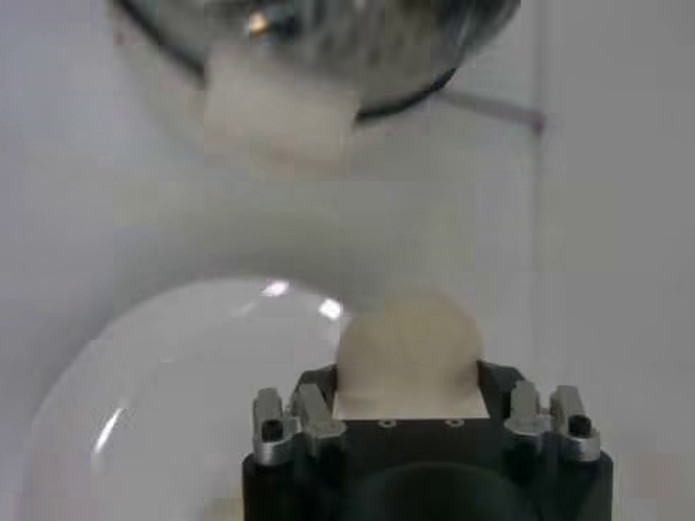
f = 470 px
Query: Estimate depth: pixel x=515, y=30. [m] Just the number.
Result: 0.588
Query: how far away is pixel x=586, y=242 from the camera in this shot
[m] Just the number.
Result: 0.583
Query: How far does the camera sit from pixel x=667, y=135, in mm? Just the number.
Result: 642
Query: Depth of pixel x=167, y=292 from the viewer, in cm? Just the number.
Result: 42.2
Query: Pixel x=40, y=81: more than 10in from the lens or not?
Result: yes
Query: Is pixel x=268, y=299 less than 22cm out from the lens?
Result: no
